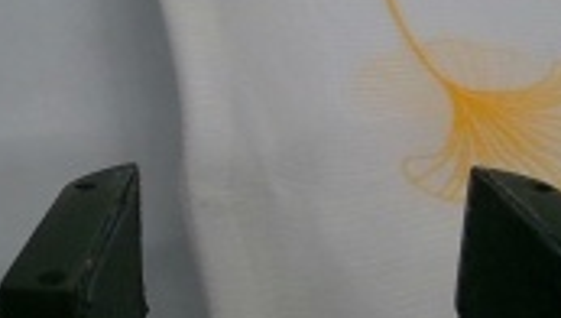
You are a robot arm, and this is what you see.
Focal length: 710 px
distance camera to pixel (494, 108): 0.171 m
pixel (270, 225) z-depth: 0.145 m
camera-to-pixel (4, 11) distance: 0.147 m
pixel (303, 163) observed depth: 0.151 m
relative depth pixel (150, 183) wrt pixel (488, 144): -0.030 m
